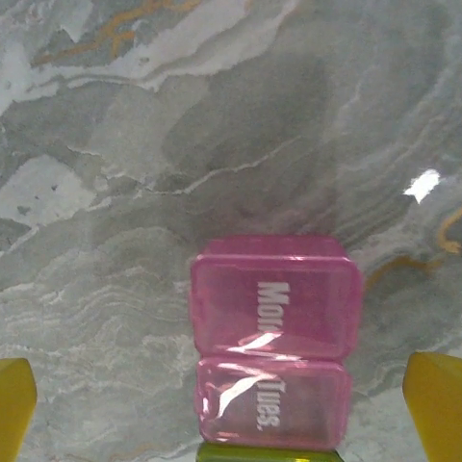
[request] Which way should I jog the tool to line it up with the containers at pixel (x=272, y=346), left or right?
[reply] Right
